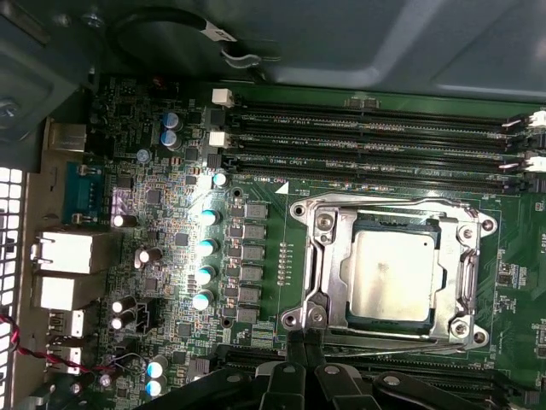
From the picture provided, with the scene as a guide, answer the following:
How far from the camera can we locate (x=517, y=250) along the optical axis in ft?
0.55

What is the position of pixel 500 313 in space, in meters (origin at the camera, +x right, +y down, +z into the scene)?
(0.114, 0.051, 0.167)

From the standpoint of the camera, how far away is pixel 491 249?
0.17m

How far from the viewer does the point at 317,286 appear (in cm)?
16.5

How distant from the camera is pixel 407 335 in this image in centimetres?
16.3

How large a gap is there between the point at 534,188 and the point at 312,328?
12.0 centimetres

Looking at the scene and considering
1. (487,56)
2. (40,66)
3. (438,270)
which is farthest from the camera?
(438,270)

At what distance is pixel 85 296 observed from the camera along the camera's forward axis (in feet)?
0.52

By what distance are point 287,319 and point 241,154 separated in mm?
87

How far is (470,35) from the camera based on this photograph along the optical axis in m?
0.12

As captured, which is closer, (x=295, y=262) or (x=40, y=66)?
(x=40, y=66)

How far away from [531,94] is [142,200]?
7.83 inches

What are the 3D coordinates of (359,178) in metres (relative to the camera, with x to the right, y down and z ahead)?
(0.044, -0.017, 0.169)

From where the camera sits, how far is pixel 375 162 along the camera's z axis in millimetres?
169

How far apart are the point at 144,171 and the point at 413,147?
0.14 meters

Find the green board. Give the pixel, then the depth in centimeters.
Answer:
(171,248), 17.4 centimeters

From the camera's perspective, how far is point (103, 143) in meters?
0.17

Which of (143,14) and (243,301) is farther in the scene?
(243,301)
